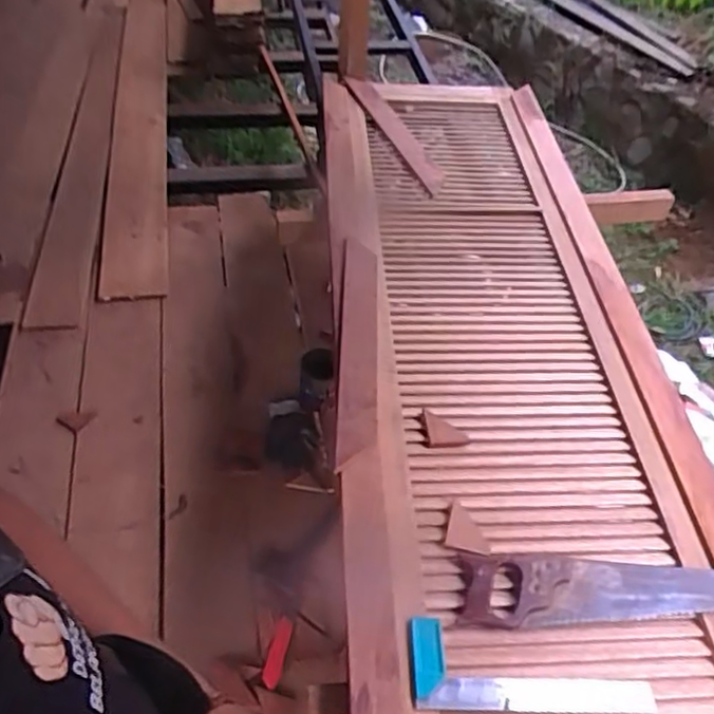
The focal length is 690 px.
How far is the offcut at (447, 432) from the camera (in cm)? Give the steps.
Opposite edges: (422, 411), (469, 442)
True span ≈ 9.5 cm
Span in pixels = √((469 - 422)² + (442 - 411)²) = 56 px
Distance from the camera = focal length × true span / span in pixels = 690 × 9.5 / 56 = 117.1 cm
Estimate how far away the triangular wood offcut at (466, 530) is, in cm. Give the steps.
Opposite edges: (456, 500), (456, 549)
True span ≈ 7.5 cm
Span in pixels = 549 - 500 = 49 px
Distance from the camera = focal length × true span / span in pixels = 690 × 7.5 / 49 = 105.6 cm
